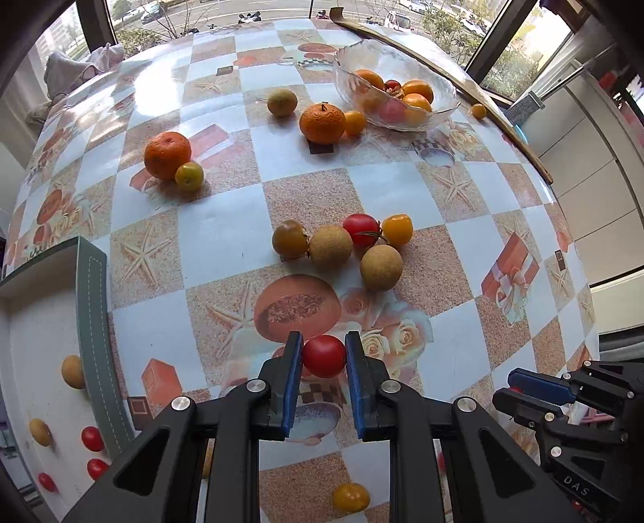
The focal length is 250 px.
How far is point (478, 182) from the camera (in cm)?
20.6
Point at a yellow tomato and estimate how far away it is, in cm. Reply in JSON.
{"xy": [397, 227], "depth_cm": 15.5}
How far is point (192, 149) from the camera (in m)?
0.170
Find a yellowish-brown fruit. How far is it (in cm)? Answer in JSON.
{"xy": [381, 266], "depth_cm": 14.1}
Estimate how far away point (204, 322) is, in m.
0.139
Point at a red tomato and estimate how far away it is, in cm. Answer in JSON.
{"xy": [323, 353], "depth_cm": 11.2}
